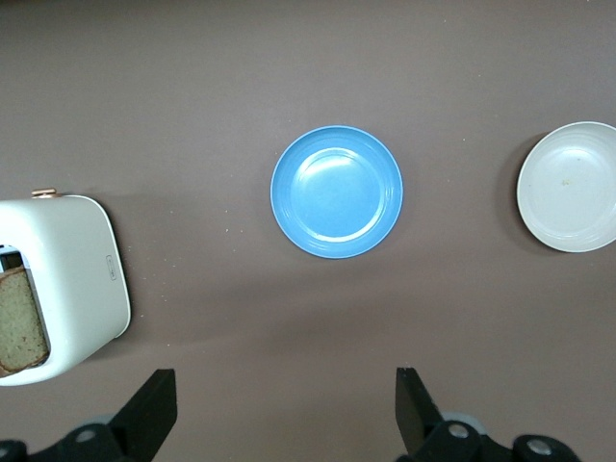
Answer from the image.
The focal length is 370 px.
Q: Suppose the toaster at (72, 279) is slid to the left in the camera's view while the gripper stays still. Relative to the gripper, is the toaster at (72, 279) moving toward it or away from it? Answer in JSON.
A: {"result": "away from it"}
Q: Moving the toaster at (72, 279) away from the photo's centre by pushing: which side is the pusher on, right or left? Answer in JSON.
A: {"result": "right"}
